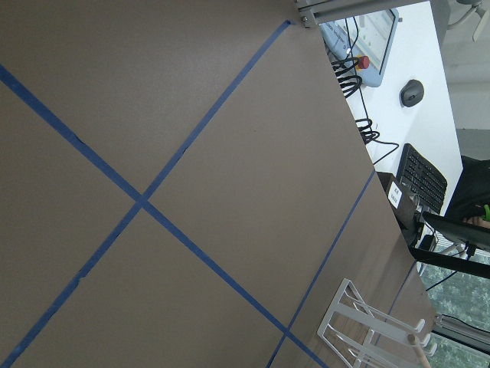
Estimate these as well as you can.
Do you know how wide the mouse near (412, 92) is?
0.072 m, roughly.
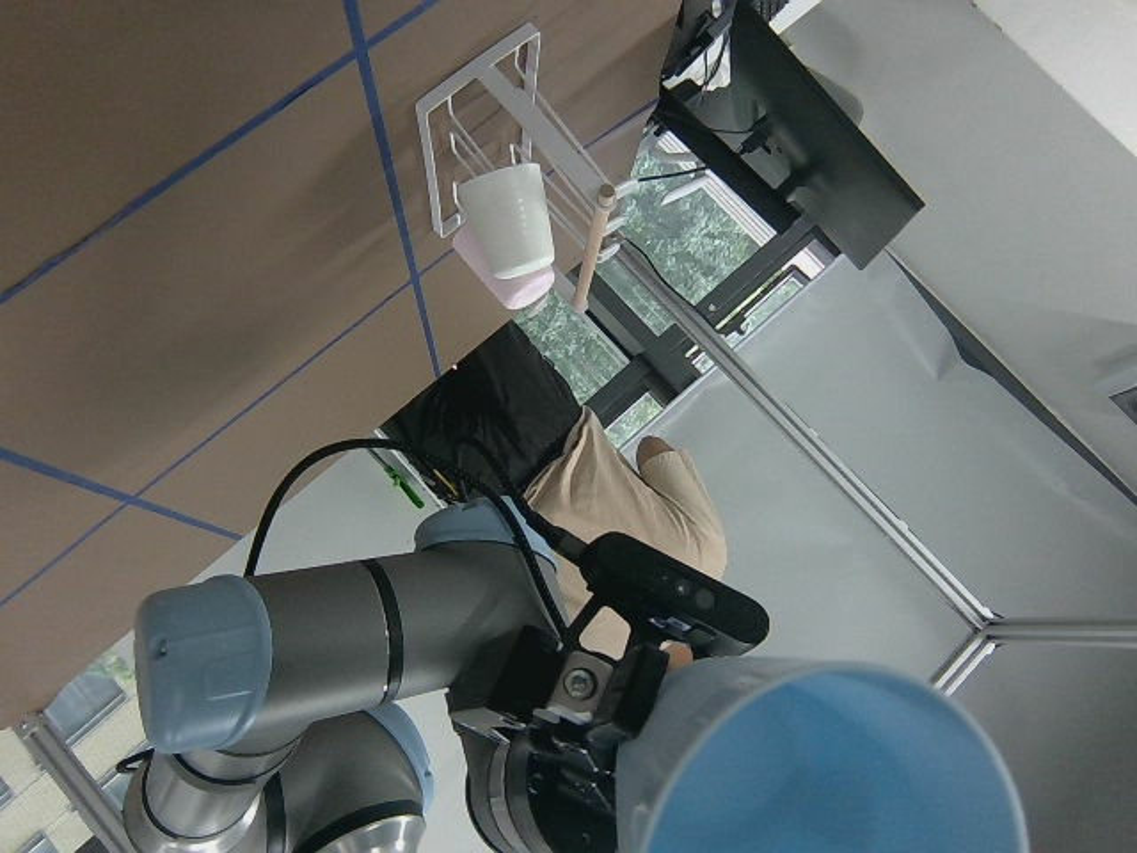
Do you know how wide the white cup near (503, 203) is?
0.063 m, roughly.
